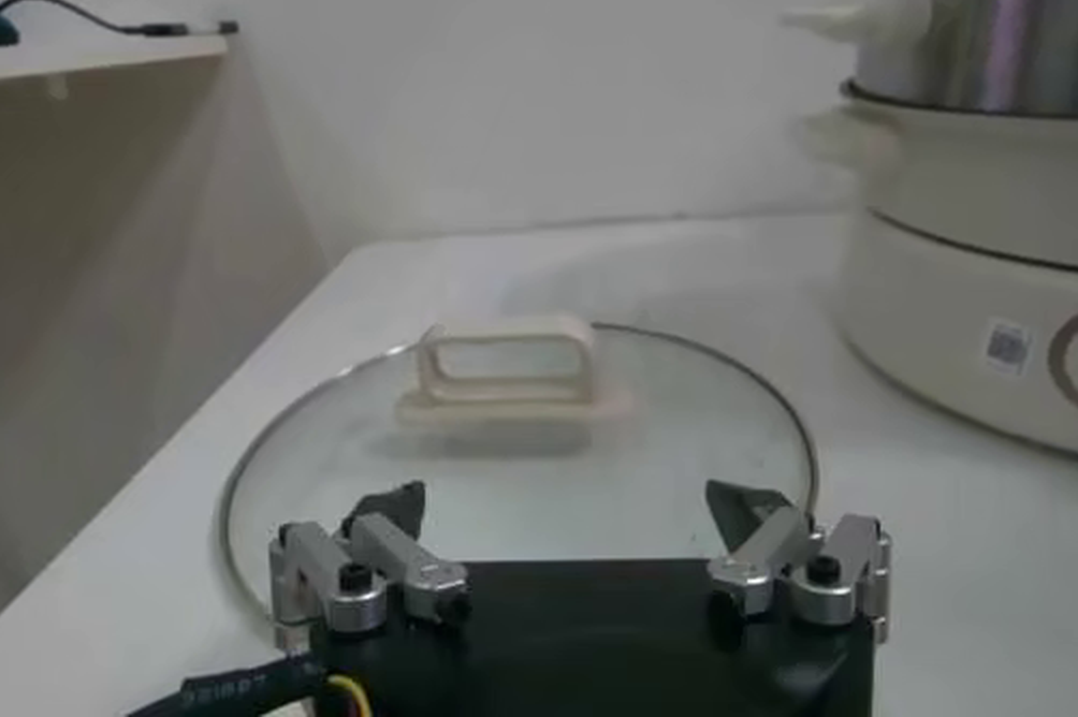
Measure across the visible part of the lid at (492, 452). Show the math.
True span ≈ 28.5 cm
Endpoints: (228, 486), (795, 415)
Span in pixels = √((795 - 228)² + (486 - 415)²) = 571 px
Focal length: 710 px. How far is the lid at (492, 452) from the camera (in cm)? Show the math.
Depth = focal length · true span / span in pixels = 710 · 28.5 / 571 = 35.4 cm
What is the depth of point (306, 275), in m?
0.744
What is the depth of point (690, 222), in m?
0.679
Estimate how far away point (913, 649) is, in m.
0.228
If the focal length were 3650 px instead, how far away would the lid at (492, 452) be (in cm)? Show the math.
Depth = focal length · true span / span in pixels = 3650 · 28.5 / 571 = 182.2 cm
